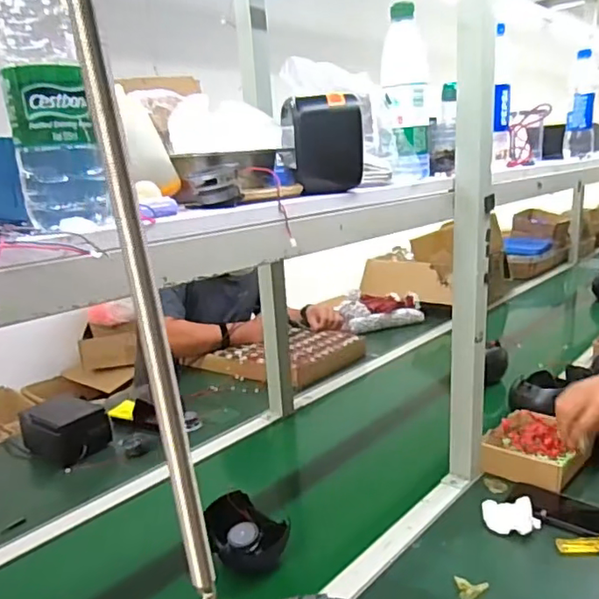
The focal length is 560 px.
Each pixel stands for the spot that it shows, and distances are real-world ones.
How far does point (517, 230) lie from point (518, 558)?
2.180m

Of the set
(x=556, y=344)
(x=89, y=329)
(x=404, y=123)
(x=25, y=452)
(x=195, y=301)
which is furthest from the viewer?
(x=556, y=344)

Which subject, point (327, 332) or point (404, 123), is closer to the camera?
point (404, 123)

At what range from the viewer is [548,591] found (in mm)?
687

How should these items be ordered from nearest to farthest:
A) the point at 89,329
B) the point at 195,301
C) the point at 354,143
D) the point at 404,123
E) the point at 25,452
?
the point at 354,143, the point at 404,123, the point at 25,452, the point at 195,301, the point at 89,329

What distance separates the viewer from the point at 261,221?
56.4cm

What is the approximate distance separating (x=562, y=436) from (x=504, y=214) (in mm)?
1976

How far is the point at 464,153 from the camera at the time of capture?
2.678 feet

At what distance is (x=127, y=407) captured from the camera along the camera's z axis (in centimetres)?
125.4

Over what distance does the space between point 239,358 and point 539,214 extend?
1850 mm

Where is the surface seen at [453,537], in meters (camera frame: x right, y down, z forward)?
(0.221, 0.342, 0.785)

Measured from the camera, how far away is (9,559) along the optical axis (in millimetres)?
871

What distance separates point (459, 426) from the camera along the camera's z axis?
915mm

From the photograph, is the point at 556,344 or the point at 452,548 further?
the point at 556,344

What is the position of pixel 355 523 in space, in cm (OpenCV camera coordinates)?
(12.4, 49.9, 122.3)

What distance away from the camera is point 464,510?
2.765ft

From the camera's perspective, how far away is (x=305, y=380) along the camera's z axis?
1393mm

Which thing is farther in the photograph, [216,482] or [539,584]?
[216,482]

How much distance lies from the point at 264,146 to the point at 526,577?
0.647 m

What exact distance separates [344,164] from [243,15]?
1.761ft

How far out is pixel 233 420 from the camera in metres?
1.242

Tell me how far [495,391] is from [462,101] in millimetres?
764

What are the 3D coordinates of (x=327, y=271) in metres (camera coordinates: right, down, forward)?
(0.122, -0.116, 2.404)
